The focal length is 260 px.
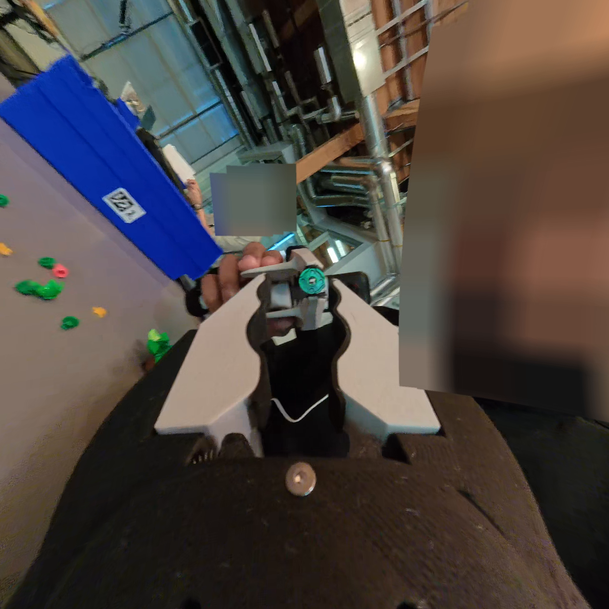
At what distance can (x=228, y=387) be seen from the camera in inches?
2.87

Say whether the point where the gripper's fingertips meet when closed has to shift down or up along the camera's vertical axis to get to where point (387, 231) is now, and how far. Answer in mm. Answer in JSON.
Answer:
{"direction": "up", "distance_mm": 881}

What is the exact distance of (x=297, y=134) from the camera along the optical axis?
12.150 ft

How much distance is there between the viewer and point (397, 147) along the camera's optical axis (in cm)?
285.9

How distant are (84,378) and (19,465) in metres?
0.059

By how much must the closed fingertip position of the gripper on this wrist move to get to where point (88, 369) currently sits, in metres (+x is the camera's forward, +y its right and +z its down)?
(0.003, -0.132, 0.054)

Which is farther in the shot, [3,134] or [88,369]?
[3,134]

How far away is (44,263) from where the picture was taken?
179mm

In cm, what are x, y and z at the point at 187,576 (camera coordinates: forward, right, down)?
(3.9, -1.8, 4.1)

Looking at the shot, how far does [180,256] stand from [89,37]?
716.1cm

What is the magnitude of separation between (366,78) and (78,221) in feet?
9.363

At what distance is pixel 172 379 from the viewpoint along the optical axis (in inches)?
2.96

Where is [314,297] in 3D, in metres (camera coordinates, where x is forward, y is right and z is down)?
(0.159, 0.006, -0.005)

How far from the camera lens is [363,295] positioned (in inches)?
11.79

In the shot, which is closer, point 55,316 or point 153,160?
point 55,316

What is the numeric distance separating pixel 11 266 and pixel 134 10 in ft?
24.937

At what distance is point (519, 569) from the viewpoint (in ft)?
0.131

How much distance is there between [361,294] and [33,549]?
28.0cm

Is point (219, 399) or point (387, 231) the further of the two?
point (387, 231)

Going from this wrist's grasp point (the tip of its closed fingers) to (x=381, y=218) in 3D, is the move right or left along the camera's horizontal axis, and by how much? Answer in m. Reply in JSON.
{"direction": "right", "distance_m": 0.908}

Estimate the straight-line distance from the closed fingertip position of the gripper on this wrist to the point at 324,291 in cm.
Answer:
2.1

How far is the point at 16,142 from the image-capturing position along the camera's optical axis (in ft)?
0.902

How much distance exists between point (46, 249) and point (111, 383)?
0.123 m

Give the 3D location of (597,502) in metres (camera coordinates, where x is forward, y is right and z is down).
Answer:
(0.203, 0.233, 0.157)

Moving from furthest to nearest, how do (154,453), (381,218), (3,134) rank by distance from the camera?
(381,218) > (3,134) > (154,453)

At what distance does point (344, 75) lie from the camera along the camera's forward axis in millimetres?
2335

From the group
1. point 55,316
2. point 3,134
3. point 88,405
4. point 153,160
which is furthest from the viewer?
point 153,160
